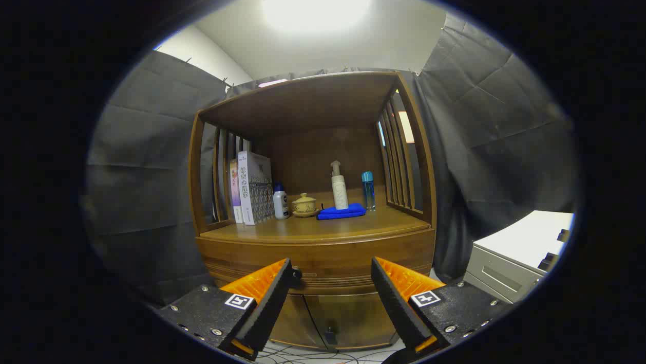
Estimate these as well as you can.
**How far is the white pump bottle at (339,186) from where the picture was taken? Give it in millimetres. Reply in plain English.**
In this image, the depth of the white pump bottle at (339,186) is roughly 535 millimetres.

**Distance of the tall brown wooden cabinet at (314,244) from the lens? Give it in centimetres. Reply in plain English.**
The camera is separated from the tall brown wooden cabinet at (314,244) by 27.2 centimetres.

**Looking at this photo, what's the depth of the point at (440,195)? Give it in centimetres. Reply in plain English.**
The distance between the lens and the point at (440,195) is 94.8 centimetres.

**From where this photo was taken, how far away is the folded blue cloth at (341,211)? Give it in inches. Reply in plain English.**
The camera sees the folded blue cloth at (341,211) at a depth of 17.7 inches.

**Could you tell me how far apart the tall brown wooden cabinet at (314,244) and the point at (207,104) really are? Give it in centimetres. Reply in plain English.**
A string stretched from the tall brown wooden cabinet at (314,244) to the point at (207,104) would measure 142.6 centimetres.

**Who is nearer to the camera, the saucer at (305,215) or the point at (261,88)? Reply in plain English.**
Of the saucer at (305,215) and the point at (261,88), nearest the camera position is the point at (261,88).

